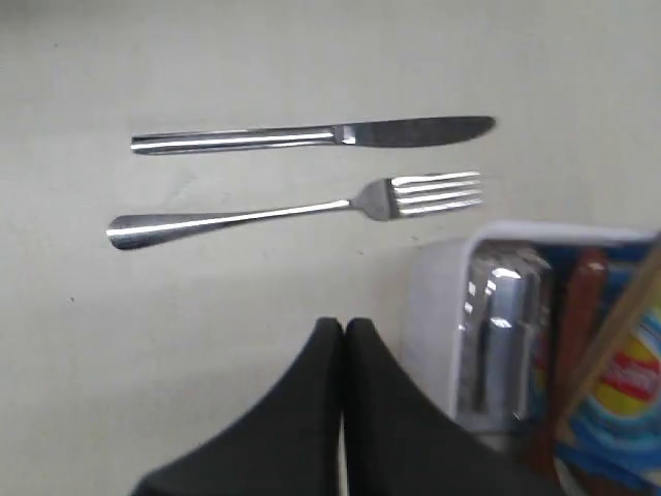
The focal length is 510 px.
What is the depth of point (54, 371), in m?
0.271
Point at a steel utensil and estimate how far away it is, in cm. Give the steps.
Position in the image: (405, 196)
Endpoints: (106, 232), (478, 188)
Size in the image = √((478 − 106)² + (232 − 188)²) = 375 px
True size ≈ 21.7 cm
Depth = focal length × true size ÷ size in the image = 510 × 21.7 ÷ 375 = 29.5 cm
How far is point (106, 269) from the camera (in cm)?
27.6
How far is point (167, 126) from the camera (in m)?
0.282
